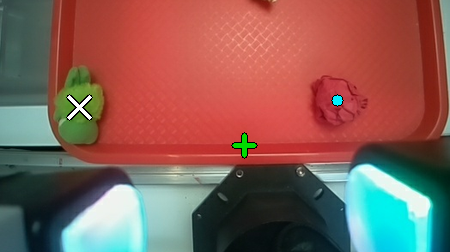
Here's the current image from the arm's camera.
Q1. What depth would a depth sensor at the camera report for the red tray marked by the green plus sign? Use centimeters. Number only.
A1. 28.0

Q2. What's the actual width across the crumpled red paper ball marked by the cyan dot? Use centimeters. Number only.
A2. 5.3

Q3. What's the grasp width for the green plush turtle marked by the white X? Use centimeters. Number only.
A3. 4.5

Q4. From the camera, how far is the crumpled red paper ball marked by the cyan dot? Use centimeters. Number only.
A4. 26.7

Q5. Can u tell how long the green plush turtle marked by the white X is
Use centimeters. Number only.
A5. 7.4

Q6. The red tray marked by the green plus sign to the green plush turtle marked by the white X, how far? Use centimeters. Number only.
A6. 15.8

